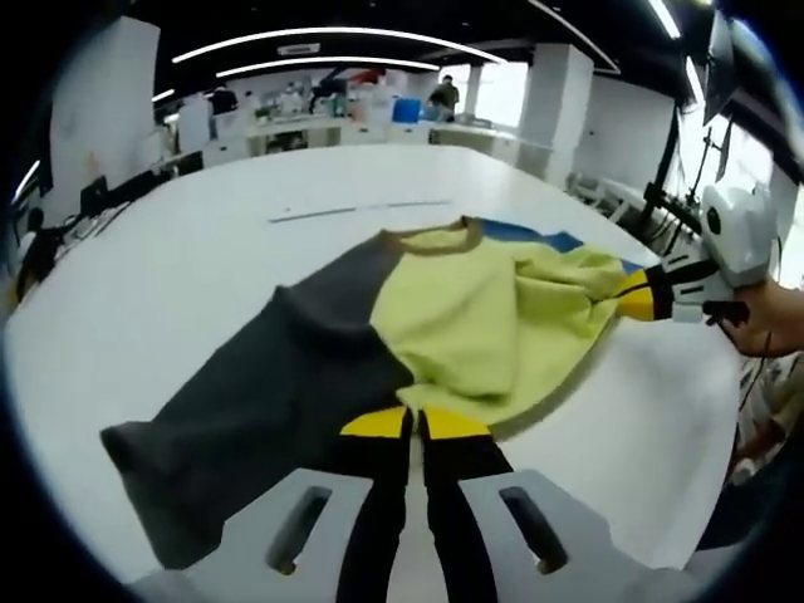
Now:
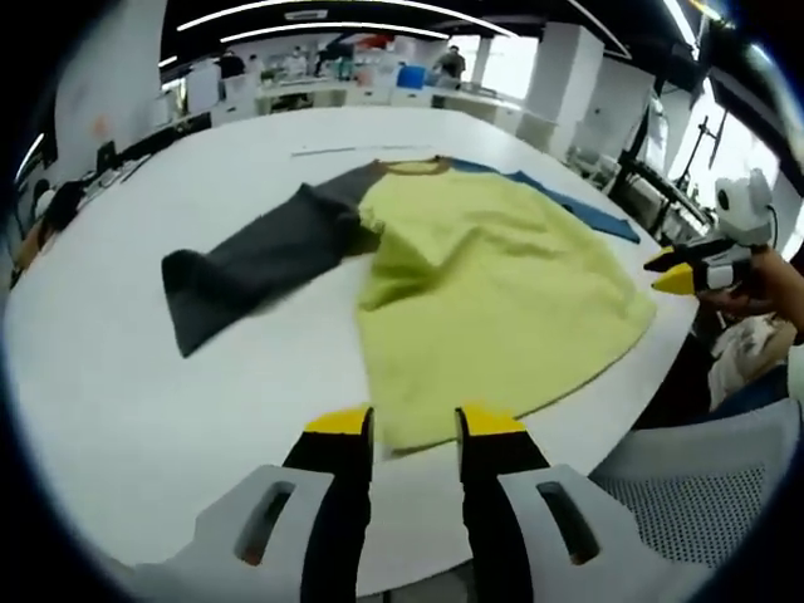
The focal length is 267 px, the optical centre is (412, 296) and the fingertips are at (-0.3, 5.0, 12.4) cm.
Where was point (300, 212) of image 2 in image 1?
[276, 347]
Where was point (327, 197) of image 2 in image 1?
[312, 316]
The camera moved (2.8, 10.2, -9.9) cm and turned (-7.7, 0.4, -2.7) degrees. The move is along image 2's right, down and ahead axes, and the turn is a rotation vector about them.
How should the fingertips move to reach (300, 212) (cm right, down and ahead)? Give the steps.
Same point in image 1: (276, 347)
Lens distortion: too large to triangulate
Depth by eye ≈ 27.1 cm
Right of the camera ≈ -12.6 cm
Down from the camera ≈ -9.4 cm
From the fingertips = (right, down, depth) - fingertips = (-12.6, -9.4, 27.1) - (-0.3, 5.0, 12.4) = (-12.3, -14.4, 14.7) cm
Between the fingers? no
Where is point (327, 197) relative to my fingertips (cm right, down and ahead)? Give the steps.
Same point in image 1: (312, 316)
Lens distortion: too large to triangulate
Depth by eye ≈ 28.6 cm
Right of the camera ≈ -10.0 cm
Down from the camera ≈ -11.5 cm
From the fingertips = (right, down, depth) - fingertips = (-10.0, -11.5, 28.6) - (-0.3, 5.0, 12.4) = (-9.7, -16.5, 16.2) cm
Between the fingers? no
